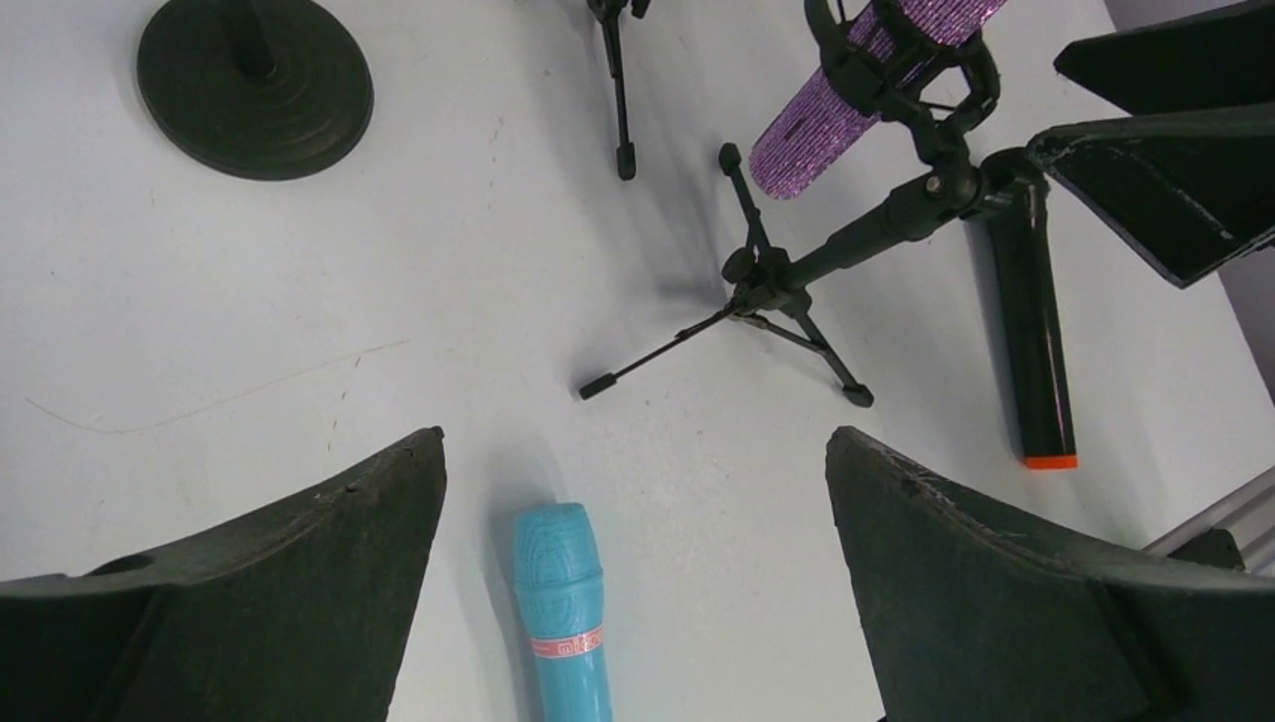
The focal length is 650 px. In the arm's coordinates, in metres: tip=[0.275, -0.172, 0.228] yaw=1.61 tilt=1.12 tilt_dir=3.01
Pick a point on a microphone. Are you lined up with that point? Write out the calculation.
Microphone: pixel (555, 548)
Going straight down, the gripper lands at: (508, 481)
Gap right in the picture ≈ 0.019 m
Gap up in the picture ≈ -0.034 m
Picture right, in the arm's axes = (cos(yaw), sin(yaw)) = (cos(1.61), sin(1.61)) = (-0.039, 0.999)
Picture up, in the arm's axes = (-sin(yaw), cos(yaw)) = (-0.999, -0.039)
Move = gap right · picture right + gap up · picture up = 0.019 · (-0.039, 0.999) + (-0.034) · (-0.999, -0.039) = (0.033, 0.020) m
New position = tip + move = (0.275, -0.172) + (0.033, 0.020) = (0.308, -0.152) m
Length of the move = √(0.033² + 0.020²) = 0.039 m
Lined up (within 0.02 m)? 0.039 ≥ 0.02, so no
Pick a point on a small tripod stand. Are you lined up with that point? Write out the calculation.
Small tripod stand: pixel (626, 154)
Going straight down, the gripper lands at: (508, 481)
Gap right in the picture ≈ 0.062 m
Gap up in the picture ≈ 0.201 m
Picture right, in the arm's axes = (cos(yaw), sin(yaw)) = (cos(1.61), sin(1.61)) = (-0.039, 0.999)
Picture up, in the arm's axes = (-sin(yaw), cos(yaw)) = (-0.999, -0.039)
Move = gap right · picture right + gap up · picture up = 0.062 · (-0.039, 0.999) + 0.201 · (-0.999, -0.039) = (-0.203, 0.054) m
New position = tip + move = (0.275, -0.172) + (-0.203, 0.054) = (0.072, -0.118) m
Length of the move = √((-0.203)² + 0.054²) = 0.210 m
Lined up (within 0.02 m)? 0.210 ≥ 0.02, so no
